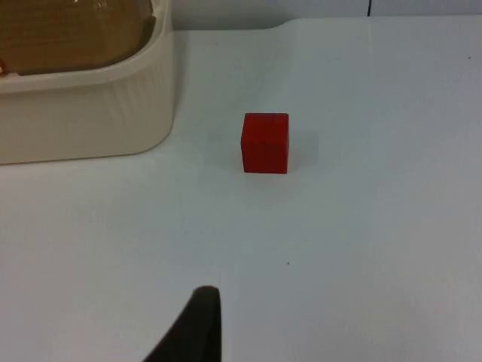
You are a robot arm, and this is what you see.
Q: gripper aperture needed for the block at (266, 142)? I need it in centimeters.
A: 4.9 cm
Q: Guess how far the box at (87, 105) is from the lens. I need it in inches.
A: 19.0 in
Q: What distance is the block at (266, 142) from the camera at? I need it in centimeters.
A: 47.5 cm
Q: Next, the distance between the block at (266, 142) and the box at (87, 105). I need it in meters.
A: 0.191 m
